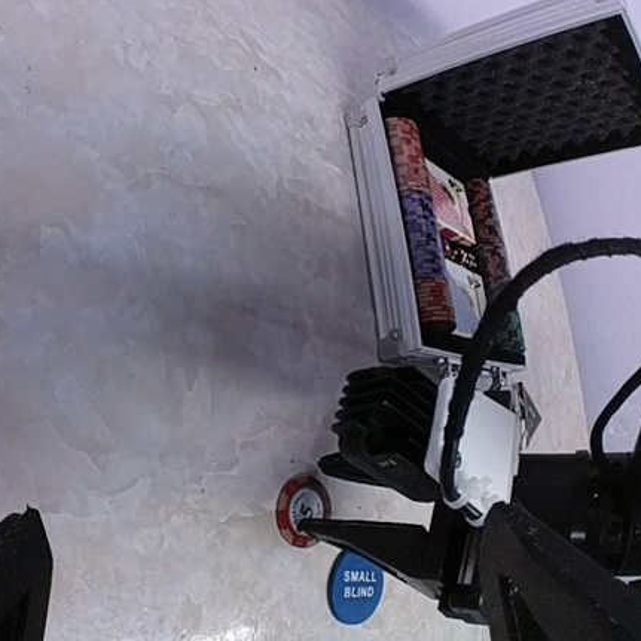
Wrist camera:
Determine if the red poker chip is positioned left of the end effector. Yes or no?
No
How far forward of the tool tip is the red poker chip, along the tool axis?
121 millimetres in the pointing direction.
